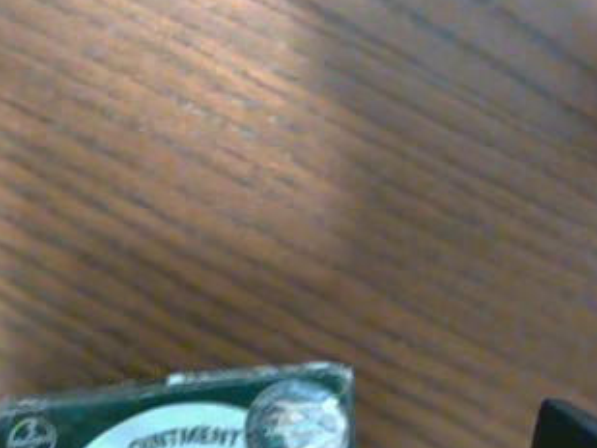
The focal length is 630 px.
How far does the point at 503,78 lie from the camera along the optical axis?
16.1cm

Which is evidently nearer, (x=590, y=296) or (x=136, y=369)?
(x=136, y=369)

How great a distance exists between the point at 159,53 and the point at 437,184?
7.2 cm

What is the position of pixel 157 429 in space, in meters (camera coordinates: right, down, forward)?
(-0.024, 0.035, 0.104)

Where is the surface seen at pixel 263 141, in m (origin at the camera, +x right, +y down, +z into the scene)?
(-0.009, -0.019, 0.146)

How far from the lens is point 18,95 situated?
0.138 m

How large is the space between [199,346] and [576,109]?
108 millimetres

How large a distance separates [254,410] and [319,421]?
0.46 inches

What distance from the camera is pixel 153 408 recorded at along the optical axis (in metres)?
0.105

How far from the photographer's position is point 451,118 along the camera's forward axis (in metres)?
0.156

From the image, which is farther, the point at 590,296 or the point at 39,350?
the point at 590,296

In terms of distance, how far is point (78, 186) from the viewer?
0.136 metres

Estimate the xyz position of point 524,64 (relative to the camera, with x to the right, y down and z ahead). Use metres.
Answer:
(0.055, -0.039, 0.163)

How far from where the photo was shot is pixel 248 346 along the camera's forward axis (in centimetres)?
13.5

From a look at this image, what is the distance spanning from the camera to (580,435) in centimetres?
8.3

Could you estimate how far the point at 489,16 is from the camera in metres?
0.164

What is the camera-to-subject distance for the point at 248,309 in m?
0.137

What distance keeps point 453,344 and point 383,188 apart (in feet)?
0.127

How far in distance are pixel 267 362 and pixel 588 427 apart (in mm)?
68

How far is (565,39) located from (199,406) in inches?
5.07

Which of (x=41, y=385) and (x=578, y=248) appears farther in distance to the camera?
(x=578, y=248)
